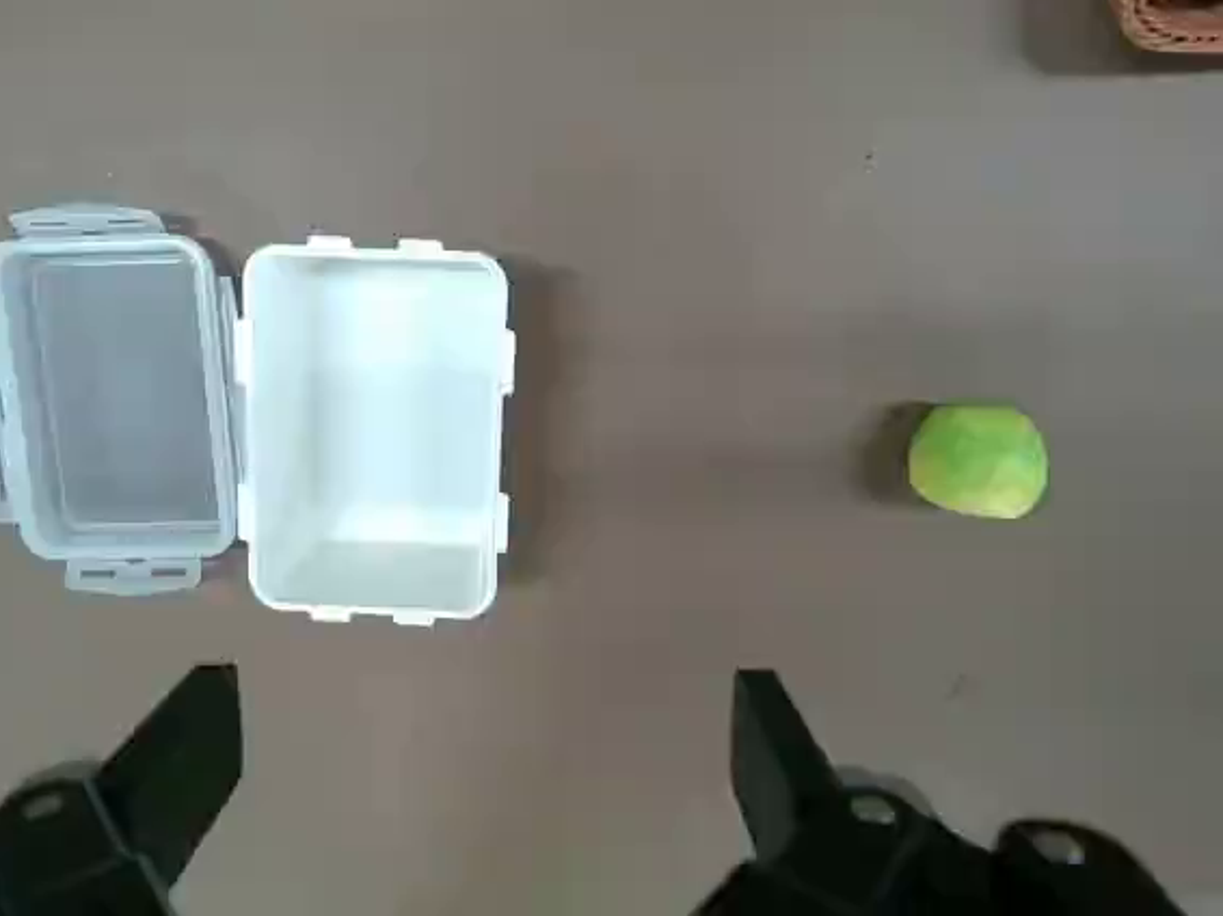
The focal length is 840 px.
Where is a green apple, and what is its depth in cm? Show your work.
Location: (975, 461)
Edge pixels: (977, 407), (977, 515)
Size in the image = 515 - 407 = 108 px
Actual size ~ 7.0 cm
Depth = focal length * actual size / size in the image = 840 * 7.0 / 108 = 54.4 cm
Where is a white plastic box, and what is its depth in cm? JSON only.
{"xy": [154, 424], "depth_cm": 59.5}
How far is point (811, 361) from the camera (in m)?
0.58
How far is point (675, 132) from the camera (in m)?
0.55
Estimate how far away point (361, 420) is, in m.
0.59
